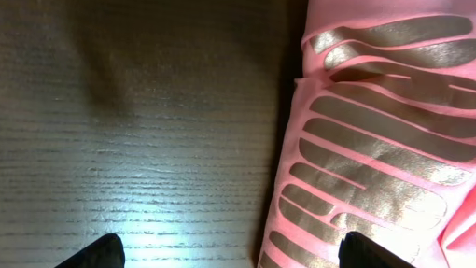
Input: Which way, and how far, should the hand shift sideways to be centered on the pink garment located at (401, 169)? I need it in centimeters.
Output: Right 7.4 cm
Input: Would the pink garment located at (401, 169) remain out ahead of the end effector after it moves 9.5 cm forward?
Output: No
